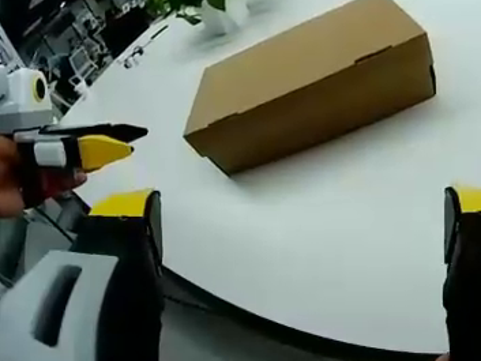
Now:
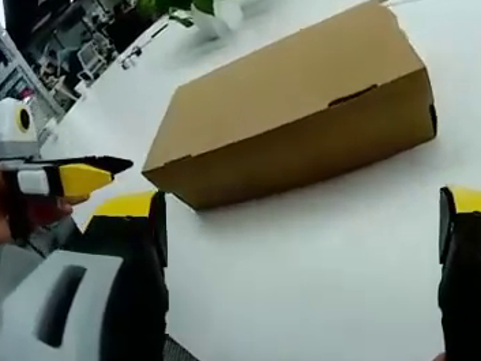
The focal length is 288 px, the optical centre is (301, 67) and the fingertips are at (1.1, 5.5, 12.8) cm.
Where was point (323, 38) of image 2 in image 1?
[333, 22]
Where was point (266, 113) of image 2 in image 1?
[300, 75]
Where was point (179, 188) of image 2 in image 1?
[215, 153]
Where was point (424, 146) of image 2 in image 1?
[426, 103]
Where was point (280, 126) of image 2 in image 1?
[314, 82]
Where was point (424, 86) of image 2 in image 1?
[425, 49]
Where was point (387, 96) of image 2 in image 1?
[396, 57]
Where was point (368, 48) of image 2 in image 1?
[375, 24]
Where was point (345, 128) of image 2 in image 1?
[364, 84]
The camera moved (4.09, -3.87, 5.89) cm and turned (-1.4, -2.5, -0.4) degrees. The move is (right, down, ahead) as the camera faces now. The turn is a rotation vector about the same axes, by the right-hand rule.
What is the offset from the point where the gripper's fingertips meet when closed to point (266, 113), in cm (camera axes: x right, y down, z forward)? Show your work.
Same point in image 1: (300, 75)
Lens distortion: small
Without the rotation = (300, 75) rotated by (1.4, 2.5, 0.4) degrees = (313, 68)
Disparity in x = 313 - 266 = 47 px
Pixels from centre = 313 - 301 = 12 px
Depth = (focal length * move right - pixels from centre * move ahead) / disparity = (288 * 4.09 - 12 * 5.89) / 47 = (1177.92 - 70.68) / 47 = 1107.24 / 47 = 23.6 cm
Right of the camera = (x - centre x) * depth / focal length = (266 - 301) * 23.6 / 288 = -2.9 cm
Down from the camera = (y - centre y) * depth / focal length = (113 - 67) * 23.6 / 288 = 3.8 cm
Offset = (right, down, depth) - fingertips = (-2.9, 3.8, 23.6) - (1.1, 5.5, 12.8) = (-4.0, -1.7, 10.8) cm
Between the fingers? no
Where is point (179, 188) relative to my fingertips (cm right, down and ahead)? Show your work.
Same point in image 1: (215, 153)
Lens distortion: too large to triangulate
Depth: about 27.4 cm
Right of the camera: about -13.3 cm
Down from the camera: about 13.3 cm
Offset = (right, down, depth) - fingertips = (-13.3, 13.3, 27.4) - (1.1, 5.5, 12.8) = (-14.4, 7.8, 14.6) cm
Between the fingers? no
